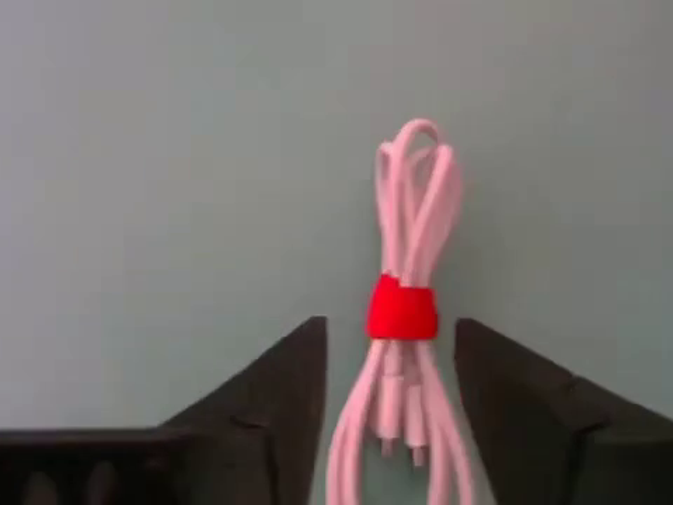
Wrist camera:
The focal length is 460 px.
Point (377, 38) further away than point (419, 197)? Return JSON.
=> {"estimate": true}
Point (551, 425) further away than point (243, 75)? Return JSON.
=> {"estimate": false}
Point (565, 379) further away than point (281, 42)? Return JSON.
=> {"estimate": false}
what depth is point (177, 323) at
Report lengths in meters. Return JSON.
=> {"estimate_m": 0.154}
